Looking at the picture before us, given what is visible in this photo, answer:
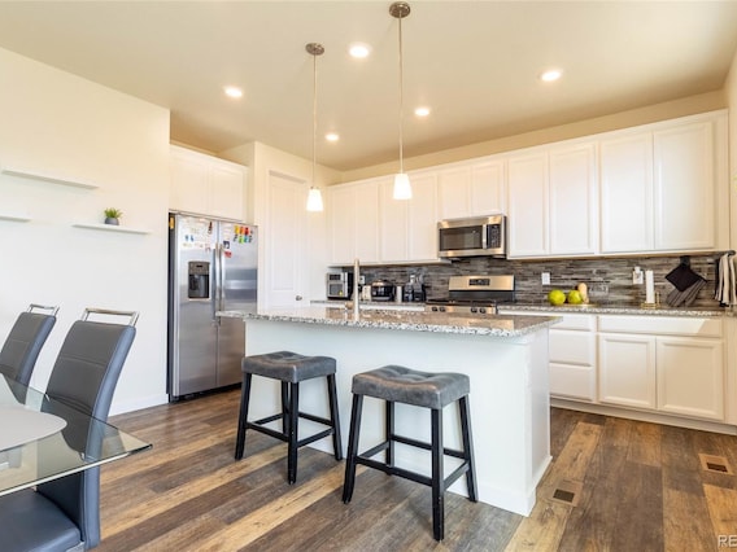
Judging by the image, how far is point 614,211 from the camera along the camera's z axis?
3347mm

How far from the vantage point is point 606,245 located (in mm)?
3376

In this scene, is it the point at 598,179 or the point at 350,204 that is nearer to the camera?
the point at 598,179

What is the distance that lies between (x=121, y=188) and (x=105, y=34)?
1200 mm

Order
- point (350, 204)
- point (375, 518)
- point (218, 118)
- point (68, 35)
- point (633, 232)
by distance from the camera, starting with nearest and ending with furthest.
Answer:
point (375, 518)
point (68, 35)
point (633, 232)
point (218, 118)
point (350, 204)

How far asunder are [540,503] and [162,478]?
1.95 m

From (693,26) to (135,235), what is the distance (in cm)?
429

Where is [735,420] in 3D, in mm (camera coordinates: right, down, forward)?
(2514, 992, 2672)

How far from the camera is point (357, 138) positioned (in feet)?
14.4

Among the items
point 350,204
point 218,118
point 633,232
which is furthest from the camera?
point 350,204

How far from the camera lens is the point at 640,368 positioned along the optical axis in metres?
3.00

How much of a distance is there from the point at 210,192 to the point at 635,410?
4.32 m

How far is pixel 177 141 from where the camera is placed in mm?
4471

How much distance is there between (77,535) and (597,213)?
380cm

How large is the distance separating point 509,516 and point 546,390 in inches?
27.6

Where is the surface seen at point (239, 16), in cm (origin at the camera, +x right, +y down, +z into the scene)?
(-76, -153, 243)

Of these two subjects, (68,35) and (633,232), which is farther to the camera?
(633,232)

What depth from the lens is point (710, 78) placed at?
2966 millimetres

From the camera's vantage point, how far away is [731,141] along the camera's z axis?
2793 mm

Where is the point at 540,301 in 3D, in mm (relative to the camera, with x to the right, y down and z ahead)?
(1728, 254, 3999)

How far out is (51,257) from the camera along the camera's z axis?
3099 millimetres

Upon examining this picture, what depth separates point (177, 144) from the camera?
4503 millimetres

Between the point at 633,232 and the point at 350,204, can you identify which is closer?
the point at 633,232
